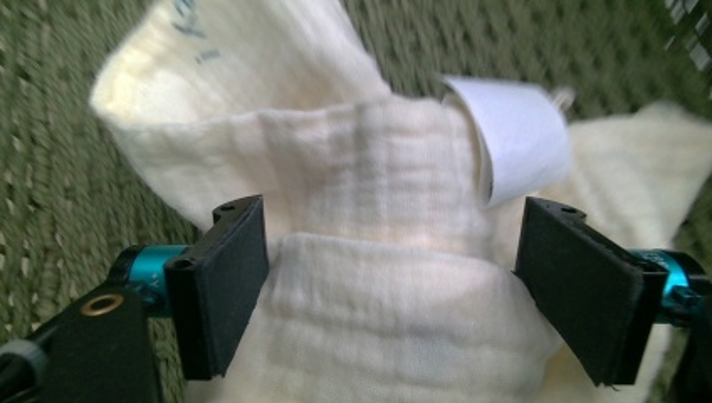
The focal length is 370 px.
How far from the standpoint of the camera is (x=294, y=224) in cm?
15.3

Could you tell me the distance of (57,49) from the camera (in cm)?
15.6

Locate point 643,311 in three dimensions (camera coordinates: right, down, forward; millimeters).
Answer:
(52, 20, 66)

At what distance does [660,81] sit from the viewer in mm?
164

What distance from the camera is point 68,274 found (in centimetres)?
14.3

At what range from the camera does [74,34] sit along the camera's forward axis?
0.523ft

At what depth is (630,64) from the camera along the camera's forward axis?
167mm

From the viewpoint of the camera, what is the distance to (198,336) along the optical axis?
2.75 inches

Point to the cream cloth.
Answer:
[370, 209]

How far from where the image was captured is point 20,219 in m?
0.15
